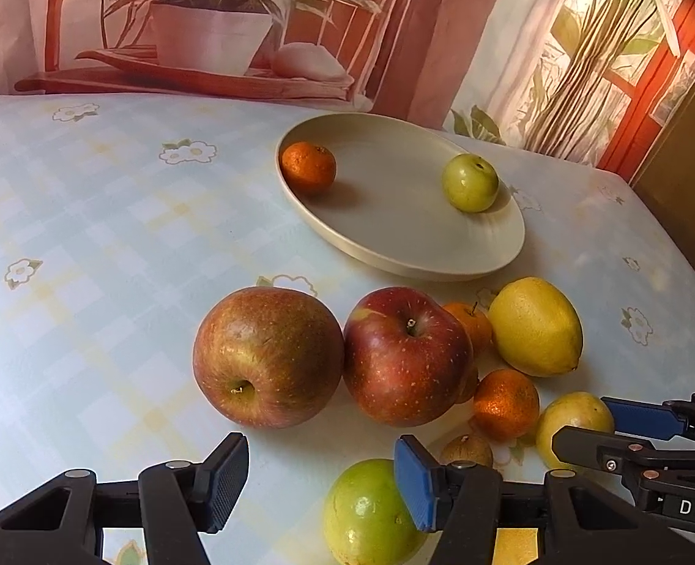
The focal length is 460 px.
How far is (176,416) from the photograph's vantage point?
0.197 metres

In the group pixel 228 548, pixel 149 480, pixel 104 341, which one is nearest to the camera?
pixel 149 480

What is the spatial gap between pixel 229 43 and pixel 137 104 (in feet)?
0.516

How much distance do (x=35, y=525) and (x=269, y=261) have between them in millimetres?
223

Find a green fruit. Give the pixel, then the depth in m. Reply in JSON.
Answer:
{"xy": [367, 513], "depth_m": 0.153}

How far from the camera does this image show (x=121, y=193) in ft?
0.947

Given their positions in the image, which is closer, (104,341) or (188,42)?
(104,341)

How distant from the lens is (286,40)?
0.479 meters

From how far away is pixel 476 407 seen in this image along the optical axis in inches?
8.95

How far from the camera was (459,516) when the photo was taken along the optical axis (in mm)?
75

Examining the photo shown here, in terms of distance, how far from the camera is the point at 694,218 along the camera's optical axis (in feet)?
2.143

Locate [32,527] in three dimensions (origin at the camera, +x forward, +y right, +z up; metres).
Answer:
(0.063, -0.061, -0.046)

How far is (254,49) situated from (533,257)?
379 mm

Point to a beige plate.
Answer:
[389,245]

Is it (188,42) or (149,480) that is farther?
(188,42)

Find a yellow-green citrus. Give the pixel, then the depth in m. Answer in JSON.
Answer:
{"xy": [569, 425], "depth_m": 0.214}

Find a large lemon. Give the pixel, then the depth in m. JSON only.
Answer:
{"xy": [535, 326], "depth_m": 0.241}

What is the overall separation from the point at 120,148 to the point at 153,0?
0.235m

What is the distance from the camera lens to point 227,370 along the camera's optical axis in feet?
0.565

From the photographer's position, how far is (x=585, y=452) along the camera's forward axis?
0.190 m

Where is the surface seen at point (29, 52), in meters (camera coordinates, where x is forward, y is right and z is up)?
(0.414, -0.385, 0.303)

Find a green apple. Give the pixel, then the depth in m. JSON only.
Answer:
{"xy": [470, 182], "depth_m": 0.340}
